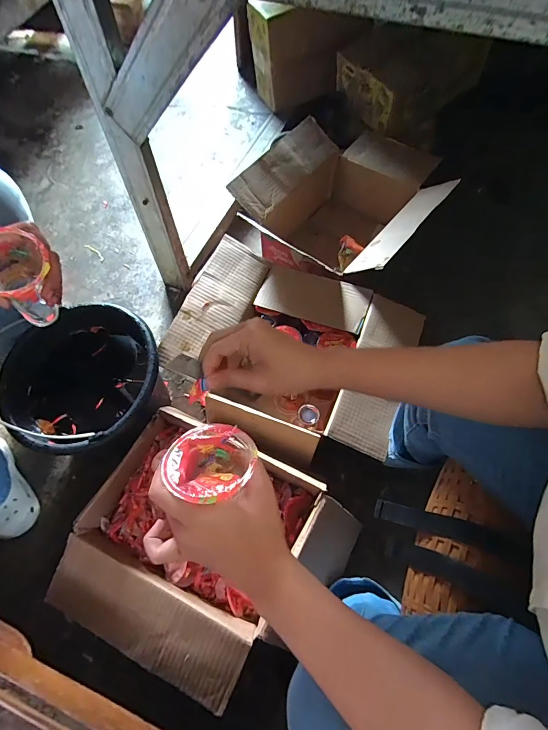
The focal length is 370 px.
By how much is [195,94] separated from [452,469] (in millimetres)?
1539

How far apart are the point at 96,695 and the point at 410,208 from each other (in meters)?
1.033

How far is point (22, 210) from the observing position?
0.541 metres

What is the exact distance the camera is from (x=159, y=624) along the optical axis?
535mm

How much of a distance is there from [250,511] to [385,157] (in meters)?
1.000

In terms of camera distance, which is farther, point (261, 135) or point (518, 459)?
point (261, 135)

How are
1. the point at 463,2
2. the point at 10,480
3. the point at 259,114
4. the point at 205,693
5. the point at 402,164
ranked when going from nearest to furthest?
the point at 463,2, the point at 205,693, the point at 10,480, the point at 402,164, the point at 259,114

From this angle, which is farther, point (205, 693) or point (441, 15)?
point (205, 693)

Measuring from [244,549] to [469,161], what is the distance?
3.686ft

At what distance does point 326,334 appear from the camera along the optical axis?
75.8 centimetres

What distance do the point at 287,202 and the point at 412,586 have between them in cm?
84.3

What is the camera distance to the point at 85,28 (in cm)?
50.9

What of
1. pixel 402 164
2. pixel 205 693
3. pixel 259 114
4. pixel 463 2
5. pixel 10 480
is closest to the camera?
pixel 463 2

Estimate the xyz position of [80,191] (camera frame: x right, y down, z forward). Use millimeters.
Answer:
(-611, -542, 1168)

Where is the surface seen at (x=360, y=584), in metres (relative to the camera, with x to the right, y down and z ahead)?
(0.142, 0.363, 0.590)

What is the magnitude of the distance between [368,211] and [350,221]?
0.058 metres

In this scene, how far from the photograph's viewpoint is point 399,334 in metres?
0.767

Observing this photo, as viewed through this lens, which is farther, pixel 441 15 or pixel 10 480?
pixel 10 480

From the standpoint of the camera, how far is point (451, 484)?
1.502 ft

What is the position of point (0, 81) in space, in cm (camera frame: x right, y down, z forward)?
(-103.8, -106.9, 141.1)

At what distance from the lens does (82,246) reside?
1060 mm

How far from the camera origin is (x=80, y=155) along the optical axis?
124.6 centimetres

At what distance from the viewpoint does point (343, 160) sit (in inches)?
39.19
